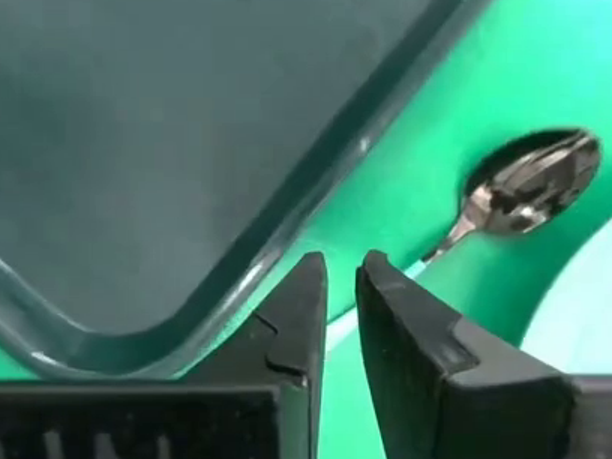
Say whether the spoon at [533, 176] is left of the gripper. (yes/no) Answer: No
Report the depth value at the spoon at [533, 176]. Answer in centimeters. Answer in a sentence. Answer: It's roughly 22.1 centimeters from the lens.
